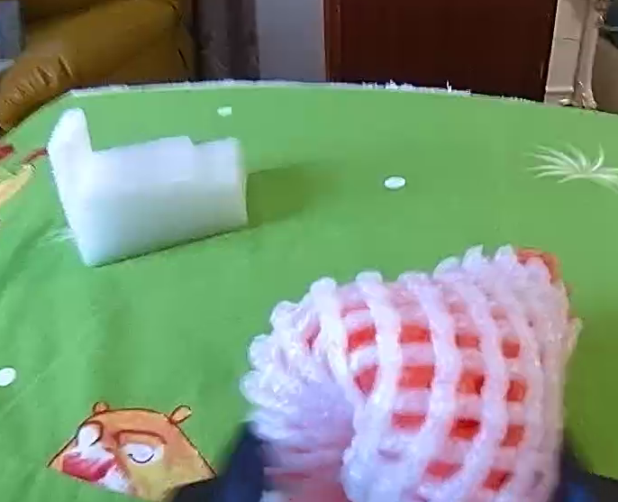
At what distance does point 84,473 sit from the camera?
163 mm

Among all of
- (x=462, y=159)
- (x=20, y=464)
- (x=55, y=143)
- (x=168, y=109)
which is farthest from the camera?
(x=168, y=109)

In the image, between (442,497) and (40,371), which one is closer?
(442,497)

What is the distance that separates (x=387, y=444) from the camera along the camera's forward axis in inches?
3.62

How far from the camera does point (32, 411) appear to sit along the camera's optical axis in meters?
0.19

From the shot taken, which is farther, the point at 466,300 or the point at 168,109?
the point at 168,109

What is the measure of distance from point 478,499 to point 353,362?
3.4 cm

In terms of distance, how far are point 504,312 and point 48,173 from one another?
1.074ft

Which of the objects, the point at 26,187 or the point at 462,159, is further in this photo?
the point at 26,187

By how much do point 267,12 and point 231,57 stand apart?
11.09 inches

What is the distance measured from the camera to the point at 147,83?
114.8 cm

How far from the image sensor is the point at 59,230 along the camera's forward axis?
0.28 m

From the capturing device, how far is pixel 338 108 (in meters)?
0.36

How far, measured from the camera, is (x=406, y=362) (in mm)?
95

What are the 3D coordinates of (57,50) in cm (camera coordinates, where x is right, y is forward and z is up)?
(-46.0, 87.9, 36.0)

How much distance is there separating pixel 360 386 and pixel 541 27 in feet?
2.07

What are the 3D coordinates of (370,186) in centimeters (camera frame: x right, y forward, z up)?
(3.1, 28.1, 3.3)

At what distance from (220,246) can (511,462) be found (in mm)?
185

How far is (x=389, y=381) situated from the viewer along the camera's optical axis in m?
0.10

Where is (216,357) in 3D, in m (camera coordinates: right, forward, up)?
(-0.034, 0.199, -0.038)

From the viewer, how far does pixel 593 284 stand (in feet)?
0.68

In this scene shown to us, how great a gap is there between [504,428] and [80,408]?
0.15 meters

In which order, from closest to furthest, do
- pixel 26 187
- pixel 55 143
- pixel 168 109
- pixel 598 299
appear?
pixel 598 299 < pixel 55 143 < pixel 26 187 < pixel 168 109
